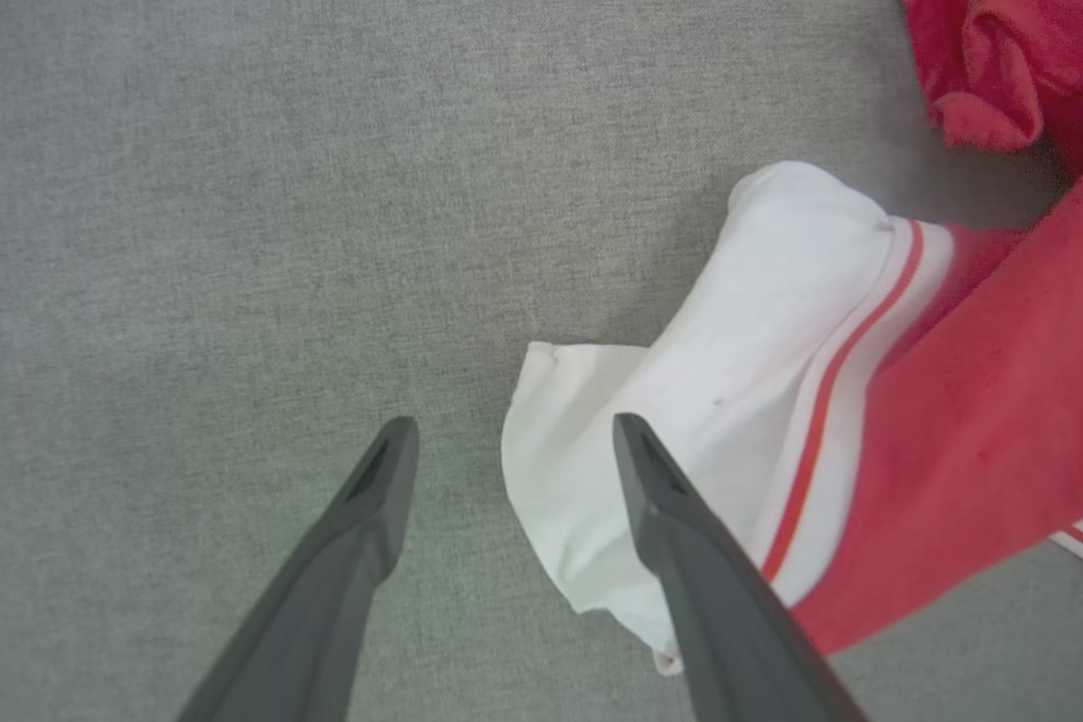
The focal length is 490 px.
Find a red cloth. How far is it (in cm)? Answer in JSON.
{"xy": [1036, 66], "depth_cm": 13.8}
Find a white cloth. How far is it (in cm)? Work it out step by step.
Pixel: (707, 384)
Edges: (556, 585), (817, 168)
Span in the image = sqrt((817 - 556)^2 + (585 - 168)^2) = 492 px
Real span ≈ 13.3 cm
Distance from the camera = focal length * real span / span in the image = 490 * 13.3 / 492 = 13.2 cm
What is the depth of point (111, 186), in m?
0.14
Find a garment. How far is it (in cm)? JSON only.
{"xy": [809, 374], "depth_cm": 12.6}
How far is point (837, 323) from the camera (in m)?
0.13
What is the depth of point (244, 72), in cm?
14.8
